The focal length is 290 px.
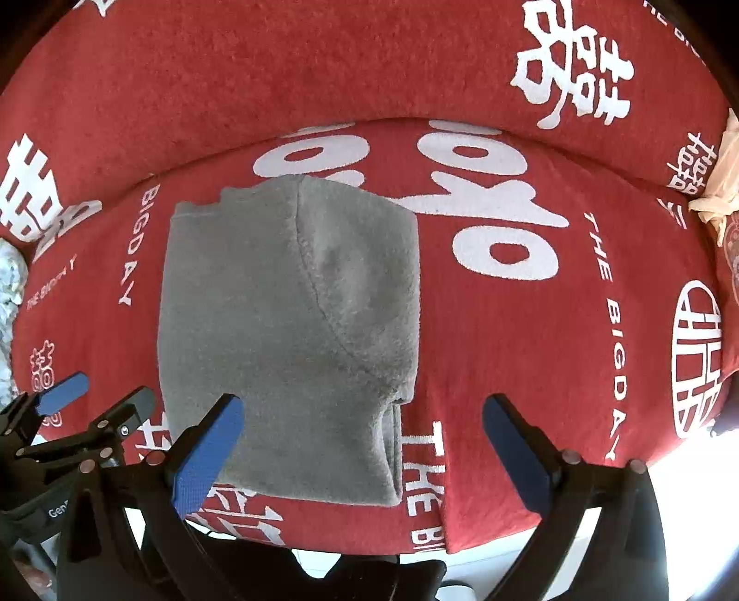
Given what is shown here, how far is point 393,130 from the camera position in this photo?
289 mm

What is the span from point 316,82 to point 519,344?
12.08 inches

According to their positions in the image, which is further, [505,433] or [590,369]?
[590,369]

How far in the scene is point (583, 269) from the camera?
0.241m

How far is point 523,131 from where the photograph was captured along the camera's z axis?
257mm

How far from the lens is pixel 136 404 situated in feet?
0.360

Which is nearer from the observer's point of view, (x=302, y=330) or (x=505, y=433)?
(x=505, y=433)

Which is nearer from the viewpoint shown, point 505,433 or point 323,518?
point 505,433

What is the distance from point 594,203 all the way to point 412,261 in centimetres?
28.7

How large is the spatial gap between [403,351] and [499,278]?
0.125 metres

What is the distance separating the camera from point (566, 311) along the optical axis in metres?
0.232

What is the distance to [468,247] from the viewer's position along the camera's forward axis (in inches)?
9.79

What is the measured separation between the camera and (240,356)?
0.196 meters

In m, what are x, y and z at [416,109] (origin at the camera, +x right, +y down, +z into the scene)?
(0.058, -0.214, 0.249)

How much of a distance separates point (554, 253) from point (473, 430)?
19.5 centimetres

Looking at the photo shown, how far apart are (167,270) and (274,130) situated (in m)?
0.196

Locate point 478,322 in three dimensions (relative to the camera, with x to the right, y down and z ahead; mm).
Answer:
(101, 12, 233)

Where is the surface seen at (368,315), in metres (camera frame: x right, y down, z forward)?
(0.004, 0.005, 0.196)

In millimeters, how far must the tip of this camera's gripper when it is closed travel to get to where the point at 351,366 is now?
54

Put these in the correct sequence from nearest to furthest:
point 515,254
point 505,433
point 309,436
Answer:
point 505,433
point 309,436
point 515,254

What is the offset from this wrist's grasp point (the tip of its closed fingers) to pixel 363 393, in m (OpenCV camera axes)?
(0.000, 0.017, 0.044)

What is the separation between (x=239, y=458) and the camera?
0.615ft

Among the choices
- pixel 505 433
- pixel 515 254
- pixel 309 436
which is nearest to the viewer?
pixel 505 433

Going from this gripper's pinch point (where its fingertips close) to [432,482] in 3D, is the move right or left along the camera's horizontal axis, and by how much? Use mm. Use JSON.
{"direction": "right", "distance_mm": 60}

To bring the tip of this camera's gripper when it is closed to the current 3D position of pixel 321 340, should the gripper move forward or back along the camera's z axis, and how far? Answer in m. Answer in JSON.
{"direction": "forward", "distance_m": 0.061}

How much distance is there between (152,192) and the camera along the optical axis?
301 mm

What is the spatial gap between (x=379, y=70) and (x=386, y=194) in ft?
0.418
